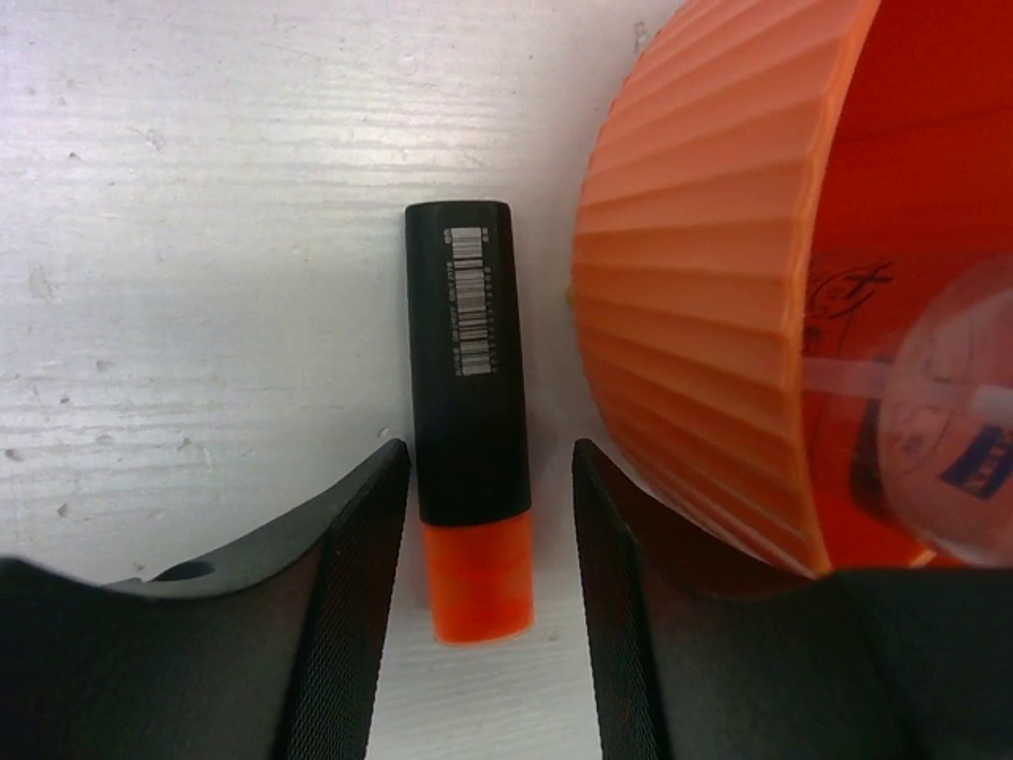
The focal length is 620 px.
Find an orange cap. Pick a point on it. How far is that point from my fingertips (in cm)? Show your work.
Where the fingertips would meet: at (482, 487), depth ≈ 14.8 cm
Orange cap: at (480, 562), depth ≈ 14.1 cm
Ahead = object depth − fingertip depth = 14.1 − 14.8 = -0.7 cm
Right of the fingertips ≈ 0.0 cm
Down from the fingertips ≈ 1.6 cm
Straight-line distance = √(ahead² + right² + down²) = √((-0.7)² + 0.0² + 1.6²) = 1.7 cm
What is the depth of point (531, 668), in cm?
17.3
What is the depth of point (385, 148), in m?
0.137
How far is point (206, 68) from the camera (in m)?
0.126
